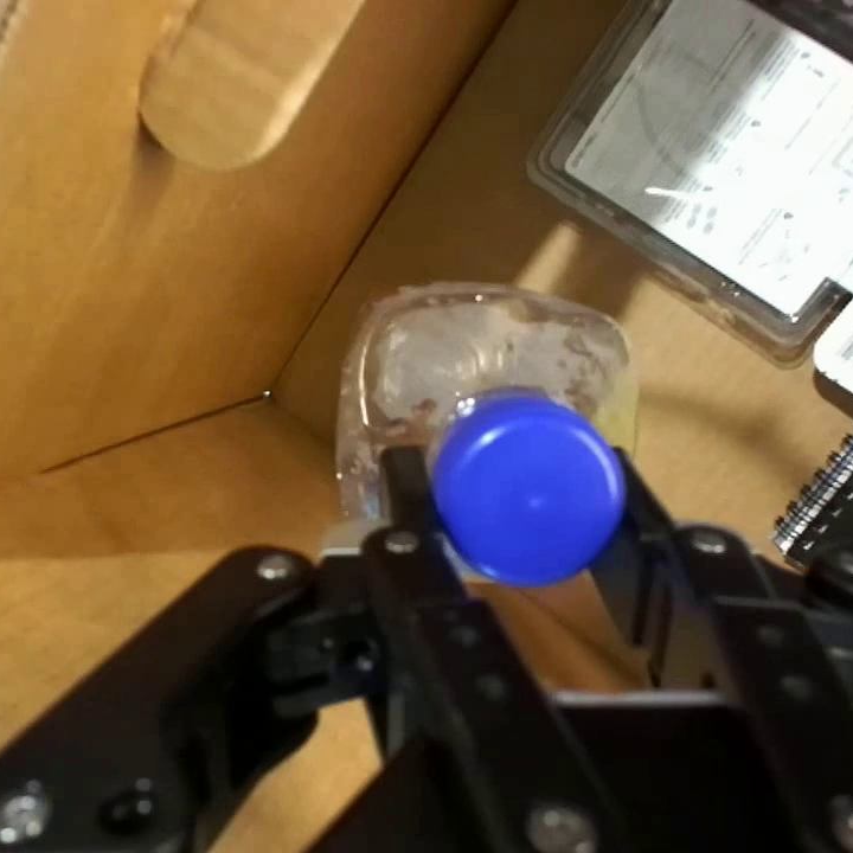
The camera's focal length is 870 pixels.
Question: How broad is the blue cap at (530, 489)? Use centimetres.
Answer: 3.1 centimetres

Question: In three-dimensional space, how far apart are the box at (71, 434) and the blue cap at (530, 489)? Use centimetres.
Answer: 15.5 centimetres

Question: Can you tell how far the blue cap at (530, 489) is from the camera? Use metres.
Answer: 0.139 metres

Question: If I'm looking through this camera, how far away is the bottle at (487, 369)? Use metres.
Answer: 0.172 metres

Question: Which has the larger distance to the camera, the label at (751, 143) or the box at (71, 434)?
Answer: the label

